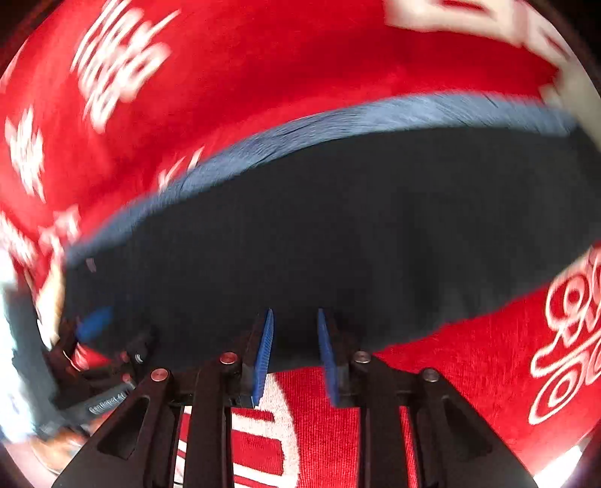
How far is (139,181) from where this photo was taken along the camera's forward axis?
0.265 m

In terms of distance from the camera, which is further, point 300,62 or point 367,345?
point 300,62

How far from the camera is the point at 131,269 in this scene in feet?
0.653

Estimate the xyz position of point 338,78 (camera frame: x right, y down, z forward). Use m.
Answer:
(0.039, -0.161, 0.165)

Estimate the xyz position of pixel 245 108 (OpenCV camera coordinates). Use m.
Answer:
(-0.051, -0.148, 0.198)

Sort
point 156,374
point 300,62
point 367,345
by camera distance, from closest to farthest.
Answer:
1. point 156,374
2. point 367,345
3. point 300,62

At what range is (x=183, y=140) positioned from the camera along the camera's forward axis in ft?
0.746

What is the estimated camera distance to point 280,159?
0.542ft

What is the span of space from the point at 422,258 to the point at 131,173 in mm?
373

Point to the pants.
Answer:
(338, 233)

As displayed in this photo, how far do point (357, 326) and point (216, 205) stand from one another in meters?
0.136

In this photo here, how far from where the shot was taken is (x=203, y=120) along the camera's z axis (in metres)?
0.209

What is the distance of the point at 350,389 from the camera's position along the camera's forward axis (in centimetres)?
6.3

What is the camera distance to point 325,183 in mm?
148

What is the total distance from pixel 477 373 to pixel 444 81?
0.774ft

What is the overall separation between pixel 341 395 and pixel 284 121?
202 millimetres

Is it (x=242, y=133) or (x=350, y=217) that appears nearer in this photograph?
(x=350, y=217)

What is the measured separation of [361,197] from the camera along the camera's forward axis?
5.40 inches
